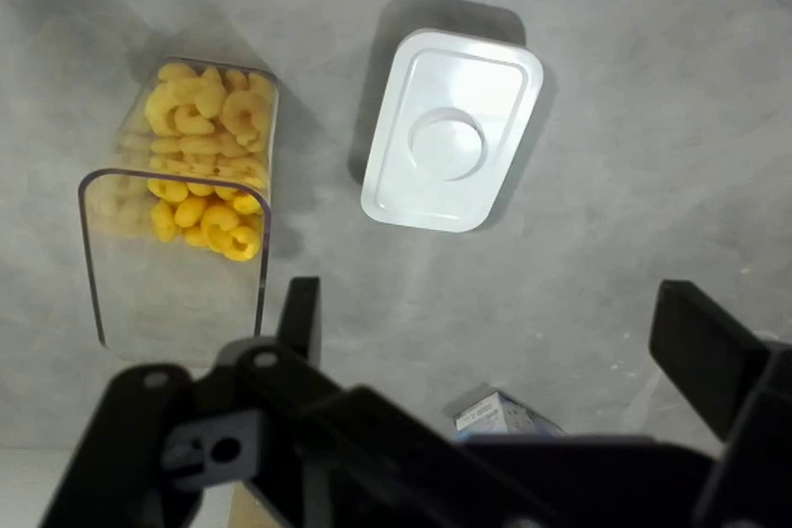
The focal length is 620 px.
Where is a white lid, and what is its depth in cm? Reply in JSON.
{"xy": [464, 79], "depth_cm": 43.1}
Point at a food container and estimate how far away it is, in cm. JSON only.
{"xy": [173, 201], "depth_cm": 47.5}
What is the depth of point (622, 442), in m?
0.097
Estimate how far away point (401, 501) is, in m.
0.077
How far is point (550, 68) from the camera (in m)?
0.452
